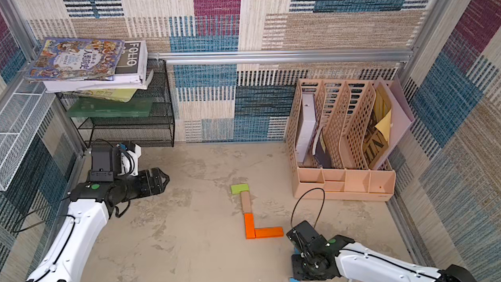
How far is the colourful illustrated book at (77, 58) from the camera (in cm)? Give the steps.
Actual size ≈ 23.7 cm
Endpoints: (34, 58), (120, 59)
Size in the image = √((120 − 34)² + (59 − 58)²) = 86 px
Focal length ≈ 300 px
Depth = focal length × actual size / size in the image = 300 × 23.7 / 86 = 82.7 cm
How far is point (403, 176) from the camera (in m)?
1.057
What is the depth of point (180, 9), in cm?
85.4
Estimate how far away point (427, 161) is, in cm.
94.1
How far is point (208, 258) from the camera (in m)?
0.935
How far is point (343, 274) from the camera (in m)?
0.615
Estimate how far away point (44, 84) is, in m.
0.805
